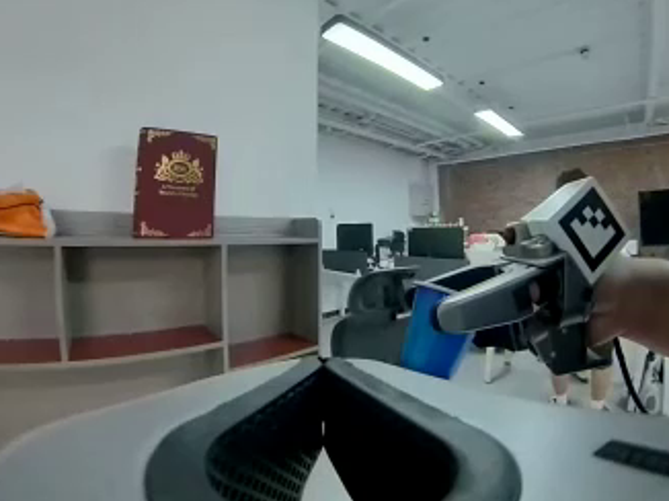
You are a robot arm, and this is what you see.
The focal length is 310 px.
(1) Does the red book surpass 390 mm in width?
Solution: No
(2) At what distance from the camera does the red book appear in millimetres?
Solution: 600
